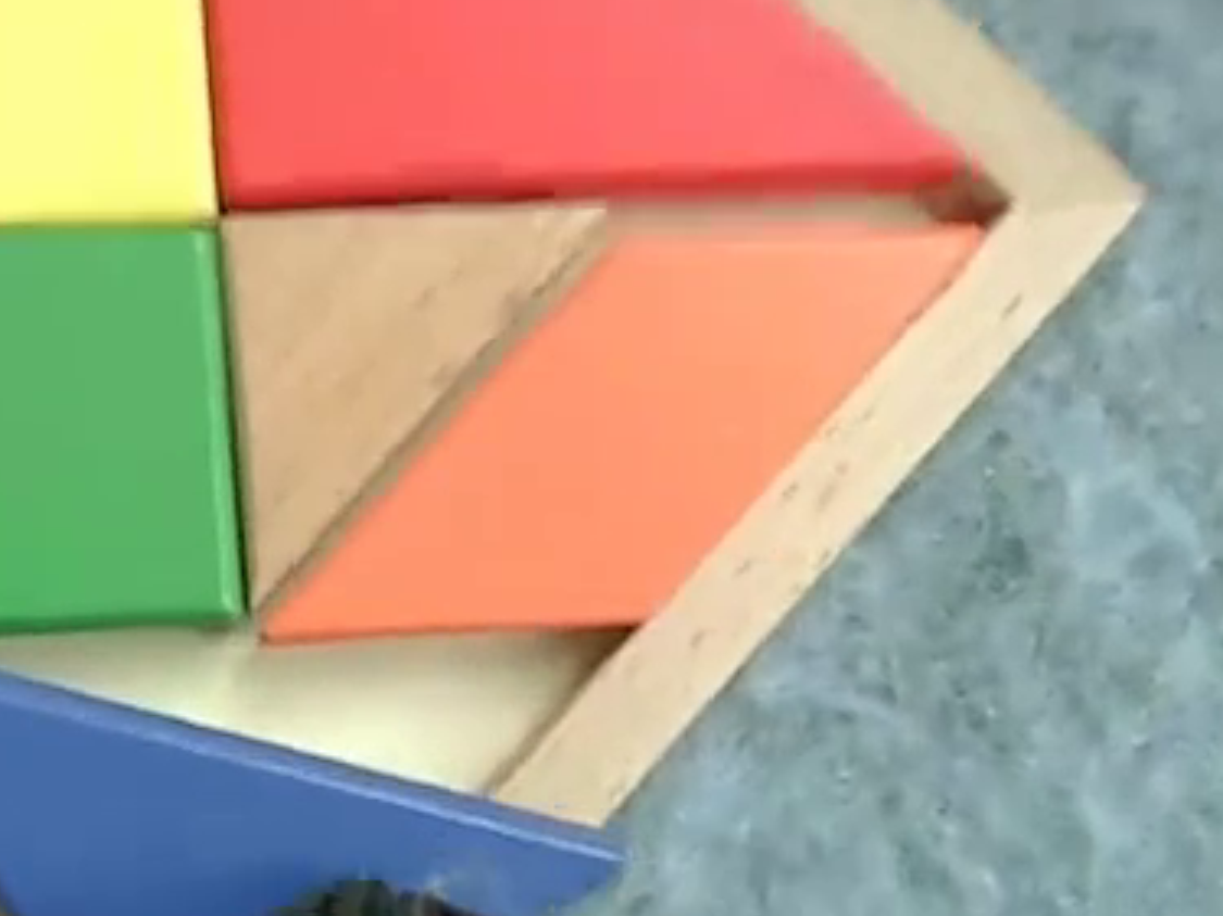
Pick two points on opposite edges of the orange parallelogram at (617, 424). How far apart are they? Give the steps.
Real size ≈ 2.6 cm
Edges: (524, 337), (729, 528)
Size in pixels = √((729 − 524)² + (528 − 337)²) = 280 px
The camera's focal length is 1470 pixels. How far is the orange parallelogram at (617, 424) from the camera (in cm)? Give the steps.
Depth = focal length × real size / size in pixels = 1470 × 2.6 / 280 = 13.7 cm
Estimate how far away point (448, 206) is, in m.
0.134
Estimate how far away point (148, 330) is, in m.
0.129
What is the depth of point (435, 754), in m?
0.138
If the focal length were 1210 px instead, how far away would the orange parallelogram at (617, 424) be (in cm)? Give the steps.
Depth = focal length × real size / size in pixels = 1210 × 2.6 / 280 = 11.2 cm
